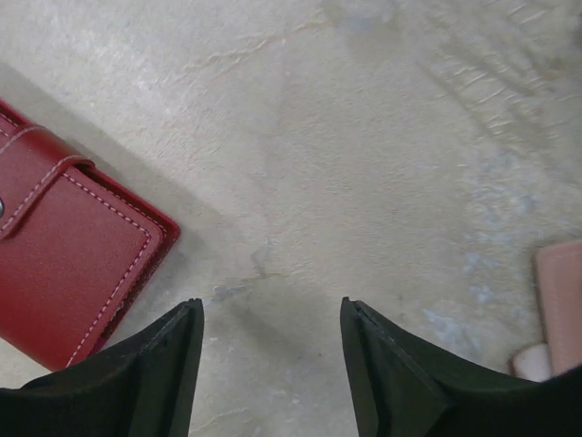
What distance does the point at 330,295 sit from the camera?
0.562ft

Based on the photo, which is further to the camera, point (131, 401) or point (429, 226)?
point (429, 226)

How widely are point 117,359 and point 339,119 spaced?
118 millimetres

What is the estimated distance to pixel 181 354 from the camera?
4.28 inches

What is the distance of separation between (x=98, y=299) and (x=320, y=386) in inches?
3.81

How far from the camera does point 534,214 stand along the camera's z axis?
0.558ft

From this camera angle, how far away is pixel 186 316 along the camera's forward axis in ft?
0.395

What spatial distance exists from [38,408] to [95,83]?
14.6 centimetres

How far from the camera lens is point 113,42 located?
158 millimetres

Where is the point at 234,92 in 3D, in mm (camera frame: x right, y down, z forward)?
(-23, -50, 162)

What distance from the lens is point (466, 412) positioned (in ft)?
0.170

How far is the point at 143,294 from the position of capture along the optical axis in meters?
0.169

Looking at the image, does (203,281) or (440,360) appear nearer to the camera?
(440,360)

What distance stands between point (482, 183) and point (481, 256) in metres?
0.030

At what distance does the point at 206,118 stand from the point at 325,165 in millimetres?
51

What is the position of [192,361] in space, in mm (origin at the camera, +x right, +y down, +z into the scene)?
(-30, 43, 121)

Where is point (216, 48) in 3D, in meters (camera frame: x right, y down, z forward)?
(-0.029, -0.066, 0.160)

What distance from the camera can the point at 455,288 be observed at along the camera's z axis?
0.172 metres

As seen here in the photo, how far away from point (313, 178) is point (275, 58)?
0.049m

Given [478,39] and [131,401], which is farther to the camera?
[478,39]

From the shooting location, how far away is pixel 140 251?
5.45 inches
